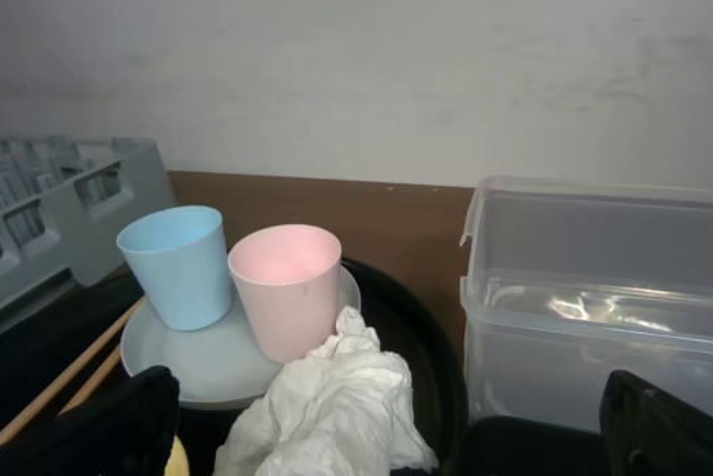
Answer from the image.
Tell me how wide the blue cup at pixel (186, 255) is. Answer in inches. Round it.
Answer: Best guess: 3 in.
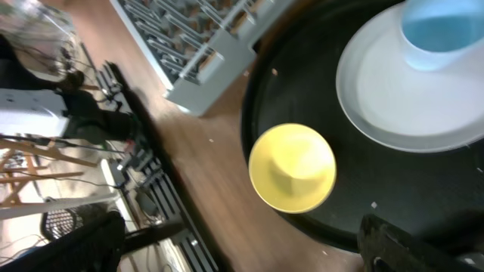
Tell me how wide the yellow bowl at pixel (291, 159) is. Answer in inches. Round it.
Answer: Best guess: 5 in.
